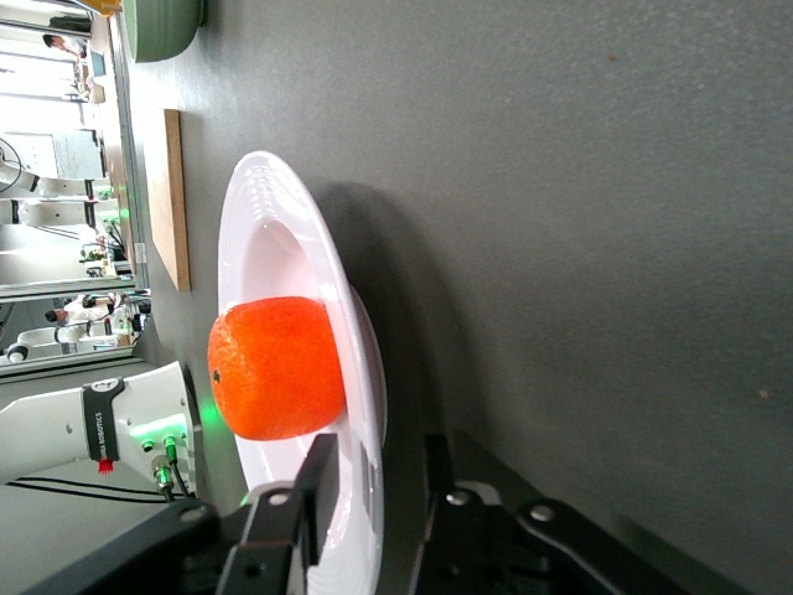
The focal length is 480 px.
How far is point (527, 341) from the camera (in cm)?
13.3
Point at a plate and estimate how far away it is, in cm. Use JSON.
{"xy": [276, 251], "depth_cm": 25.3}
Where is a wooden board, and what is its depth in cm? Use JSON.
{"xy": [164, 135], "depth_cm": 60.5}
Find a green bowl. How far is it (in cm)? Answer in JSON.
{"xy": [161, 25], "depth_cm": 38.7}
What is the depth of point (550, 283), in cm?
12.4
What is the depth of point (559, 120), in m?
0.117
